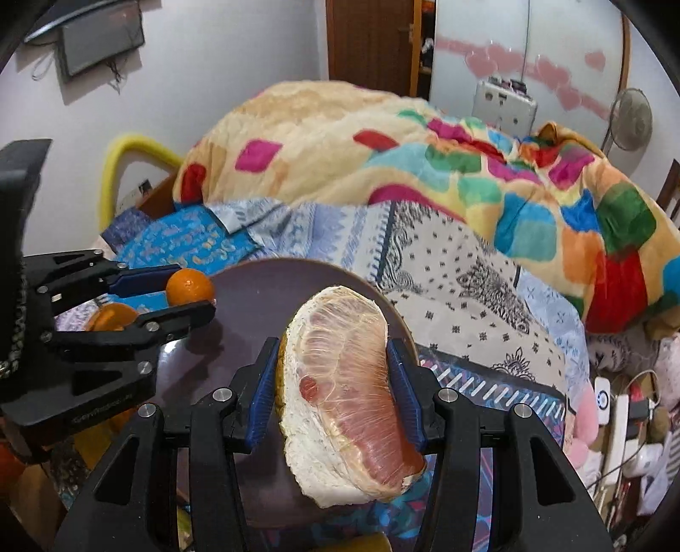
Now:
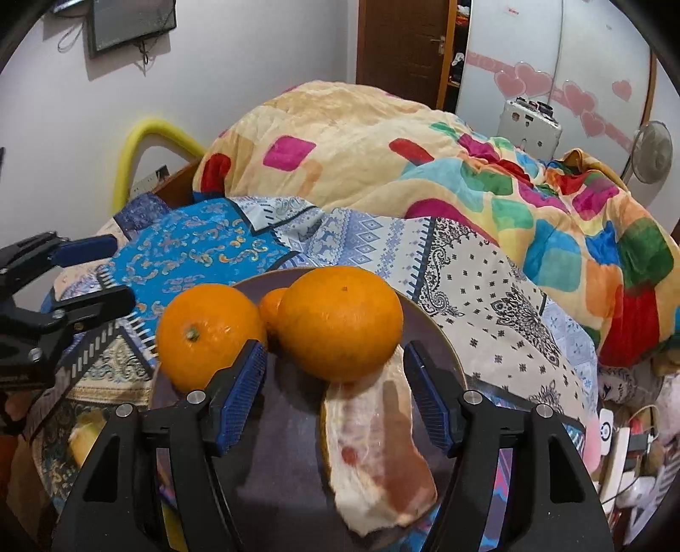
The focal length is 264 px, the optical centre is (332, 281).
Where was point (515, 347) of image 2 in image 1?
[475, 317]
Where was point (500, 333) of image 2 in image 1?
[463, 305]
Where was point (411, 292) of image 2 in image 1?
[374, 274]
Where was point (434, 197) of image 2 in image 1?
[393, 182]
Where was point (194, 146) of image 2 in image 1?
[173, 158]
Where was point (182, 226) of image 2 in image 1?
[161, 236]
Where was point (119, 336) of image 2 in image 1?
hidden
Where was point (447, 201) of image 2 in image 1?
[407, 184]
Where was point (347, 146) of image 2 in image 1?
[312, 143]
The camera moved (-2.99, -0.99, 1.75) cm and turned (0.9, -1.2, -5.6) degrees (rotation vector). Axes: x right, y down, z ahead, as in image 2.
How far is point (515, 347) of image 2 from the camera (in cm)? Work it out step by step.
Match in image 1: (475, 317)
Lens distortion: too large to triangulate
Depth ≈ 17.1 cm
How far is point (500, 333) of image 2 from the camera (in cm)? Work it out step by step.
Match in image 1: (463, 305)
Lens distortion: too large to triangulate
Depth ≈ 19.7 cm
